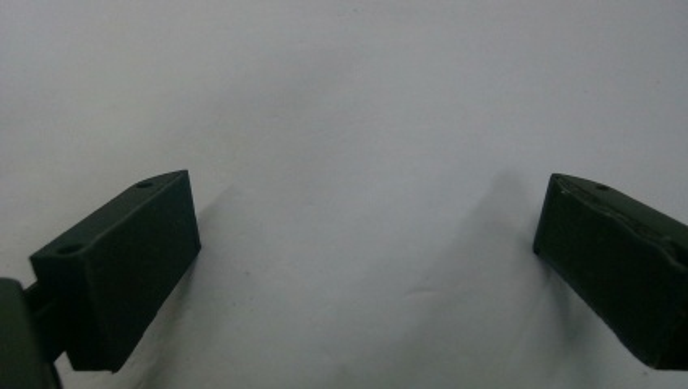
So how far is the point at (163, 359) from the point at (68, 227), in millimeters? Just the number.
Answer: 47
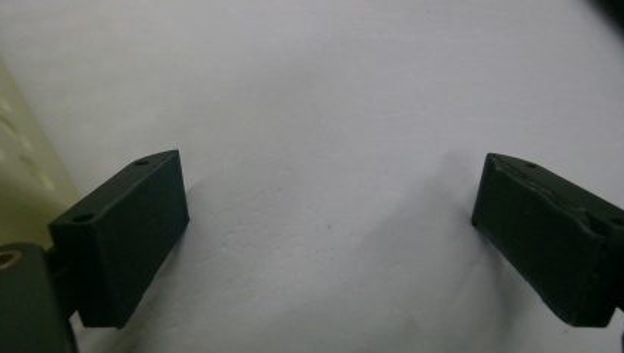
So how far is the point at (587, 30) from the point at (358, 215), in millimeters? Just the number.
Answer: 131
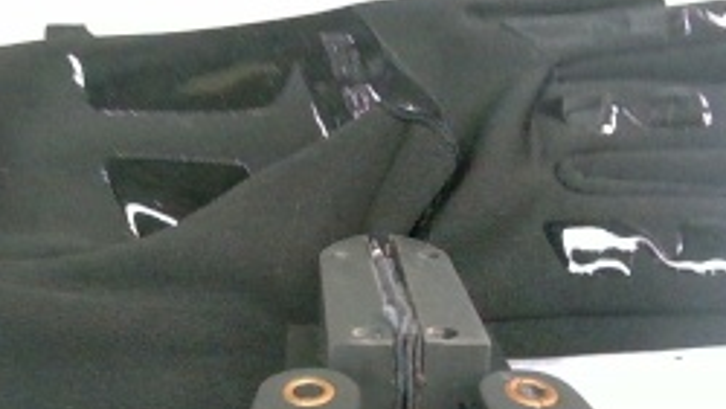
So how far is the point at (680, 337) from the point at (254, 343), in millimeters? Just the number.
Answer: 78
